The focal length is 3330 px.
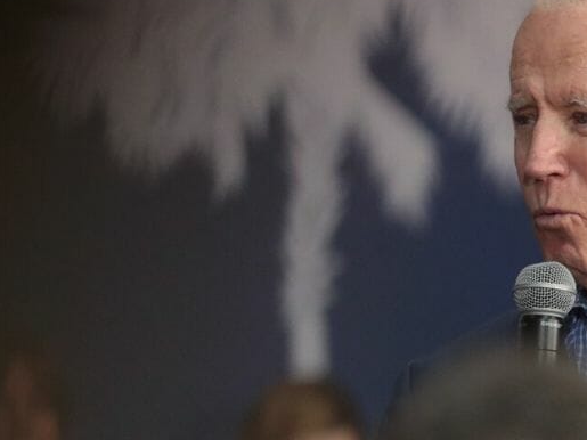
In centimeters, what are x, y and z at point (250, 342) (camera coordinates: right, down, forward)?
(-10, 29, 800)

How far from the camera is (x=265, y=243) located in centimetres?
808

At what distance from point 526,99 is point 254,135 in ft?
9.27

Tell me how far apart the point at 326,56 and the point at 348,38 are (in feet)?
0.23

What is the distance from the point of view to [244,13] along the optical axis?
8181 mm

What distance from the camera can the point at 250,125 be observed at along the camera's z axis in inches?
322

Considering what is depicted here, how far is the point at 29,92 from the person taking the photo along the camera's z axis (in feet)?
26.4

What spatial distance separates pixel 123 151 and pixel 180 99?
0.66 feet

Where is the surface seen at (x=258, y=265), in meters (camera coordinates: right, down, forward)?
(-0.09, 0.11, 8.08)

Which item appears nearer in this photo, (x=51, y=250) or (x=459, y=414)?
(x=459, y=414)

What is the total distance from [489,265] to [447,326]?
0.61 feet

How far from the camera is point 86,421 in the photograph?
7825 mm

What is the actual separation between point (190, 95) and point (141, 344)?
65 cm

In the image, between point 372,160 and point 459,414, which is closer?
point 459,414

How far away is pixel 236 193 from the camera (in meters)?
8.13

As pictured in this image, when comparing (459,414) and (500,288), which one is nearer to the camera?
(459,414)

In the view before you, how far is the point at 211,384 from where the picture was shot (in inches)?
313

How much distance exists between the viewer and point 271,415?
7.87m

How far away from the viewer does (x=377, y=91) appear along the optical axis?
322 inches

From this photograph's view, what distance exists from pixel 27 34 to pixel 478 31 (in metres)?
1.11

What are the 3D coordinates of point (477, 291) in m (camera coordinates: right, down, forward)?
(0.45, 0.17, 8.13)
